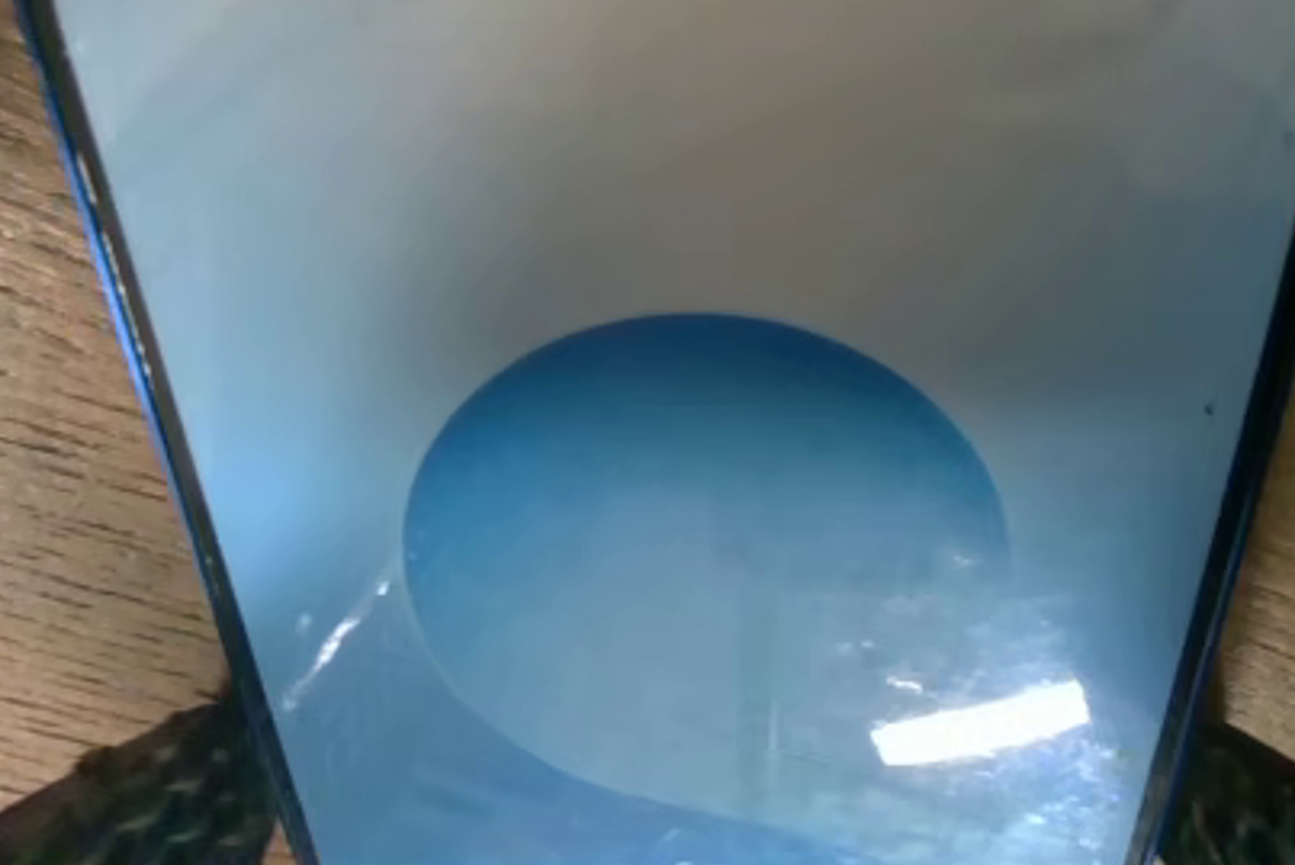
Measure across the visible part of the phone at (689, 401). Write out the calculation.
Real span ≈ 8.3 cm
Opposite edges: (149, 401), (1280, 401)
Apparent span = 1280 - 149 = 1131 px
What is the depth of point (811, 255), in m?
0.069
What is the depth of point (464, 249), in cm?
6.9
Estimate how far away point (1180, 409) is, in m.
0.075
